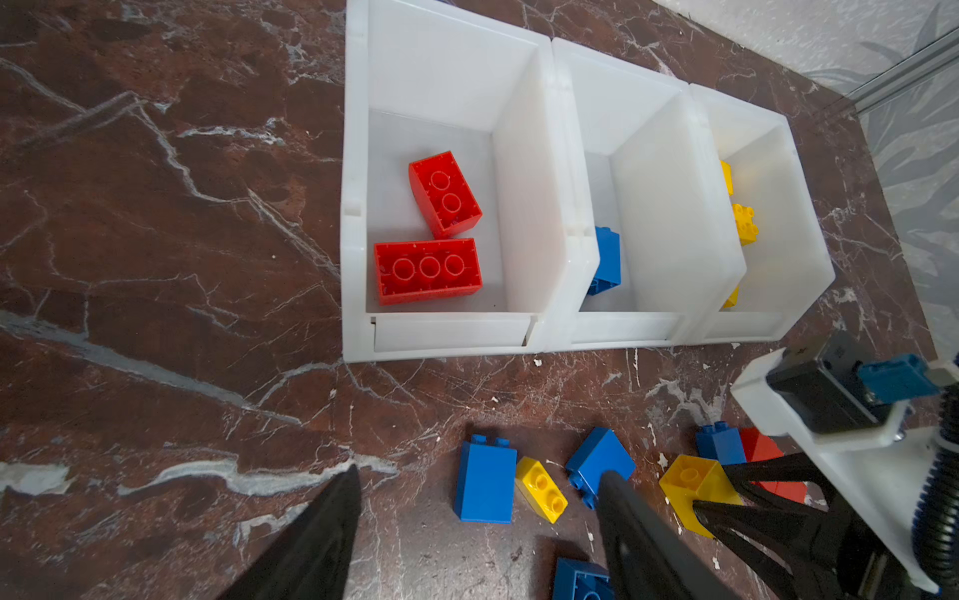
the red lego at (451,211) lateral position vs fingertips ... left: 0.017 m
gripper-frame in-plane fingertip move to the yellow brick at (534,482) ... right: 0.034 m, down: 0.093 m
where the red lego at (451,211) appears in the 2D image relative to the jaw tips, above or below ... above
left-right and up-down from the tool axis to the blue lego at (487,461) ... right: 0.006 m, down: 0.083 m
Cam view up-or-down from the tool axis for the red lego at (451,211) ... up
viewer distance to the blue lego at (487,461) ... 0.200 m
